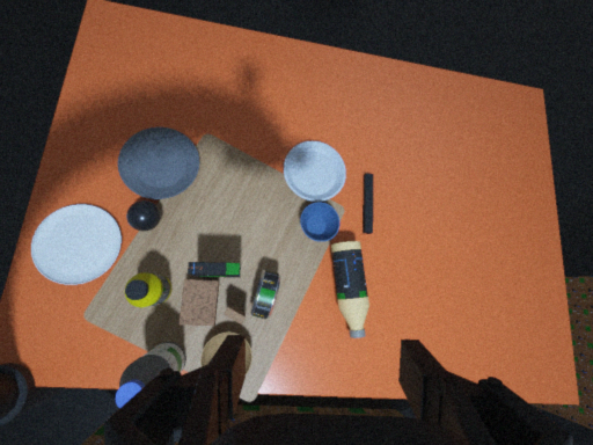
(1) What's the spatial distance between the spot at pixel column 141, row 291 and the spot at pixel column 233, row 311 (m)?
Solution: 0.142
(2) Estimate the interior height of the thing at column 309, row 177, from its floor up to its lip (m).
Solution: 0.013
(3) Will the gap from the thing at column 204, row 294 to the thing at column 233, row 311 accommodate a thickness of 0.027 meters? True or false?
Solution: false
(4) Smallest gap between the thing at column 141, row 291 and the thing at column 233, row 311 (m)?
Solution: 0.106
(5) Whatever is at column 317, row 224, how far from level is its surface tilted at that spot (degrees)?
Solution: 2
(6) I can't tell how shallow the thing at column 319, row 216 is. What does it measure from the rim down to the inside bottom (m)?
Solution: 0.036
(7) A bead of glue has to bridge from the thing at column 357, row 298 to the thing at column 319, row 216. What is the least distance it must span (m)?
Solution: 0.011
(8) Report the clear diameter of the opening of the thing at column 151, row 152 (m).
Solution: 0.145
